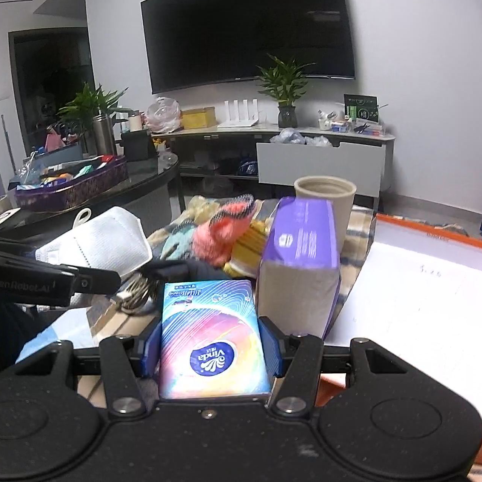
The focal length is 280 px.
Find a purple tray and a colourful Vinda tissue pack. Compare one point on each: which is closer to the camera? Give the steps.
Purple tray: at (75, 191), depth ≈ 54.8 cm
Colourful Vinda tissue pack: at (213, 339), depth ≈ 11.9 cm
Comparison: 11.9 < 54.8
Answer: colourful Vinda tissue pack
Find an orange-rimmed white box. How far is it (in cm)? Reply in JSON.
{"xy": [434, 293], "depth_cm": 27.8}
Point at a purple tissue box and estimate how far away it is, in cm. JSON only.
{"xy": [302, 256], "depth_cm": 23.0}
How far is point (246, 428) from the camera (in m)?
0.050
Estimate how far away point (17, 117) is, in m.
2.421
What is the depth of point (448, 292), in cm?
27.1
